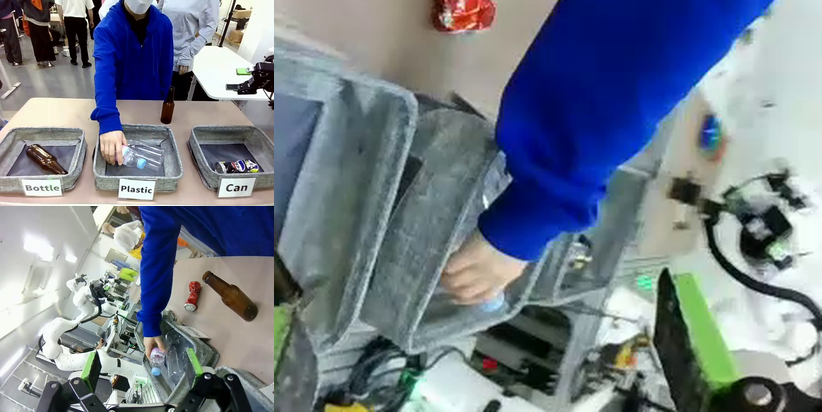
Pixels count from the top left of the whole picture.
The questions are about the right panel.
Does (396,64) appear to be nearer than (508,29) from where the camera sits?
Yes

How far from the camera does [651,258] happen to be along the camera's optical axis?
8.163 feet

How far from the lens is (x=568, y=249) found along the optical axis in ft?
2.922

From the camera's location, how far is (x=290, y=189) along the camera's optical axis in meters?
0.482

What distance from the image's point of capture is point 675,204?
240.6 centimetres

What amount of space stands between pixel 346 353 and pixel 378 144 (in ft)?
1.692

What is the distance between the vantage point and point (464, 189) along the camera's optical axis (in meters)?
0.534

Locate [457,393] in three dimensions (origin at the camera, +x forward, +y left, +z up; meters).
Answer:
(1.064, 0.149, -0.326)

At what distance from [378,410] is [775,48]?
3358 millimetres

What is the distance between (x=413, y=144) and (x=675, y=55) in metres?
0.245

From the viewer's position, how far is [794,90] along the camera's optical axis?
141.08 inches

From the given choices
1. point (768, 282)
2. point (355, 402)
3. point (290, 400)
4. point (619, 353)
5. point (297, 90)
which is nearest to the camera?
point (290, 400)

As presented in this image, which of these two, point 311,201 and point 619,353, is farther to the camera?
point 619,353

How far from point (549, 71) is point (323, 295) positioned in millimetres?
265

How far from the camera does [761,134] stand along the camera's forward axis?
12.042 ft

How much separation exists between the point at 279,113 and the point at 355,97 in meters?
0.065

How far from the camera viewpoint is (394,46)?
1.772 ft

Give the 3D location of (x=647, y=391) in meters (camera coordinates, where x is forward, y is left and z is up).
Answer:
(2.916, -0.482, -0.876)

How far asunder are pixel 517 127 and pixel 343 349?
553 millimetres

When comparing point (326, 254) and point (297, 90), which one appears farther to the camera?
point (326, 254)

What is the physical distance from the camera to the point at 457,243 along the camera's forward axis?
1.832 feet

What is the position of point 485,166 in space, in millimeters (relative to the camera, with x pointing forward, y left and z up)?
(535, 52, 33)

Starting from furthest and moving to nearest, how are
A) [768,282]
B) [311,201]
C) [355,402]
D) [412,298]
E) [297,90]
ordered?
[768,282]
[355,402]
[412,298]
[311,201]
[297,90]
